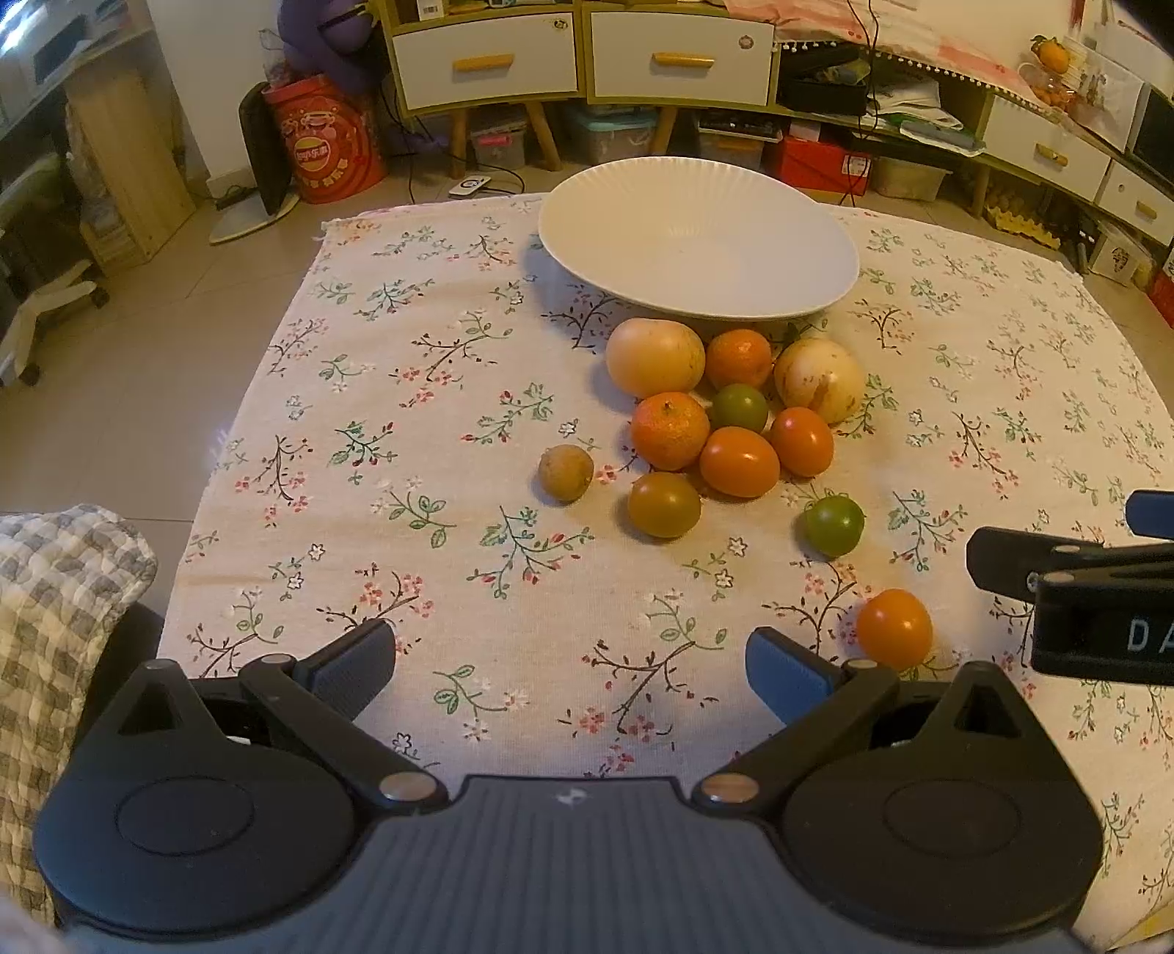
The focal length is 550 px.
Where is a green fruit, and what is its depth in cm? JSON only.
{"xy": [739, 405], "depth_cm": 25.7}
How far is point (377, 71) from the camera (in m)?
0.885
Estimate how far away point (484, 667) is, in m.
0.215
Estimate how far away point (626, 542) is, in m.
0.243
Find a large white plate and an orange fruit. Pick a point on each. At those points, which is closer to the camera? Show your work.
Large white plate: pixel (682, 236), depth ~ 35.9 cm
Orange fruit: pixel (670, 425), depth ~ 24.4 cm
Comparison: 24.4 < 35.9
Closer: orange fruit
